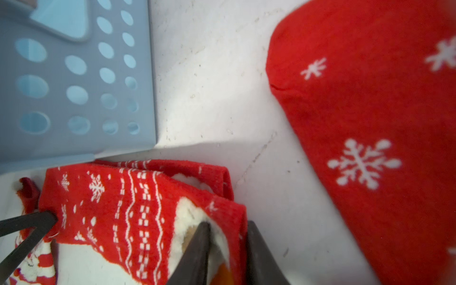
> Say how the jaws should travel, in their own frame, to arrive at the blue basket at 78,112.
Left by 7.7cm, up by 6.3cm and forward by 1.7cm.
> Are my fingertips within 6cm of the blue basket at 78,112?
No.
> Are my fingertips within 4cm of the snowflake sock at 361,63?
No.
